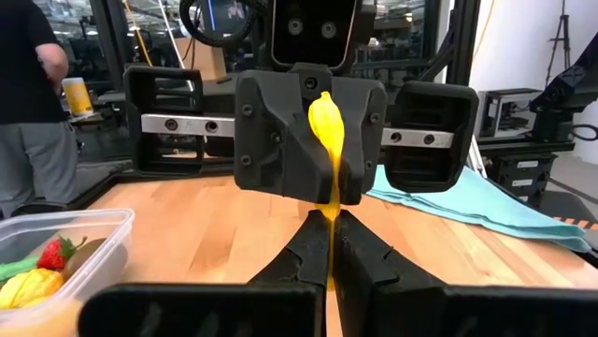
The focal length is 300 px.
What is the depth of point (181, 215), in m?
0.499
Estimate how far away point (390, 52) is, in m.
3.500
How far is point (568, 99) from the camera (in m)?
0.611
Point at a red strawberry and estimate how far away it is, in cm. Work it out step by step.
Position in the image: (59, 251)
Edges: (50, 242), (68, 257)
Apparent size = sqrt((68 - 50)^2 + (257 - 242)^2) = 23 px
True size: about 2.8 cm
Depth = focal length * true size / apparent size = 300 * 2.8 / 23 = 36.5 cm
